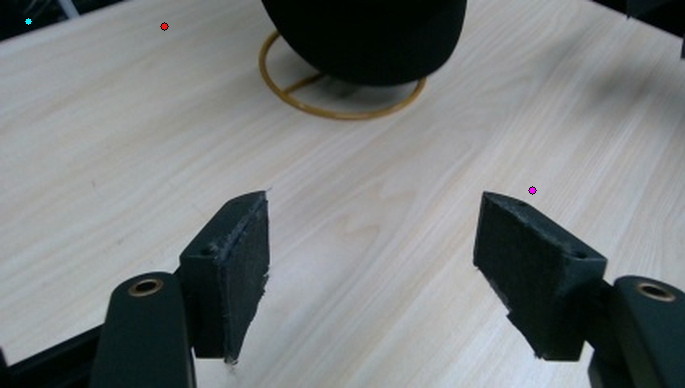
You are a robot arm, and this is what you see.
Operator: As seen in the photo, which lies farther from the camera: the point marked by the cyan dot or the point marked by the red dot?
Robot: The point marked by the cyan dot.
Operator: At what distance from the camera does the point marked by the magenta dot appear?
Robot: 10.6 inches.
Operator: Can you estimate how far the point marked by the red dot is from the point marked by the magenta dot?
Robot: 14.7 inches.
